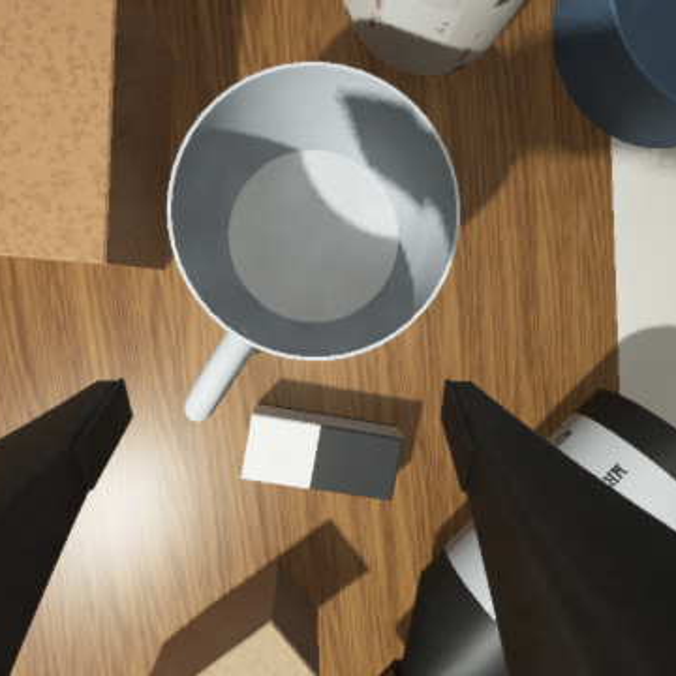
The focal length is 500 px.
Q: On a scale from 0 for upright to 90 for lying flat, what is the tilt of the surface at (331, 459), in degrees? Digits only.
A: 90
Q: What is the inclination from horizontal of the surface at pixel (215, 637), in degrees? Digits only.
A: 90
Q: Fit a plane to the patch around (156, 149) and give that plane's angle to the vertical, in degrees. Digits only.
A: 0
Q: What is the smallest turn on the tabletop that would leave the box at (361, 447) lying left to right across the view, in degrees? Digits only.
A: 10
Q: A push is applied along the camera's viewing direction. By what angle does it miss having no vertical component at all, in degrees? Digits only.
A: 83
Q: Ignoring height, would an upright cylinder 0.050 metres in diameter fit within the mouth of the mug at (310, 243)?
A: yes
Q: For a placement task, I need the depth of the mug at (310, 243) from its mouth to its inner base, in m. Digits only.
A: 0.070
